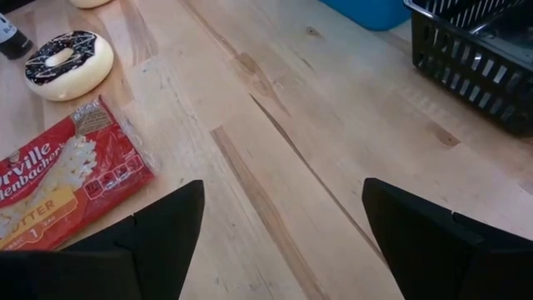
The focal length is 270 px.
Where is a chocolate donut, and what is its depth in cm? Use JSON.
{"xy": [69, 66], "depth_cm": 24.5}
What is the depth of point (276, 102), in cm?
21.3
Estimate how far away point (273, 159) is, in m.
0.187
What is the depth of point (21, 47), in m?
0.325
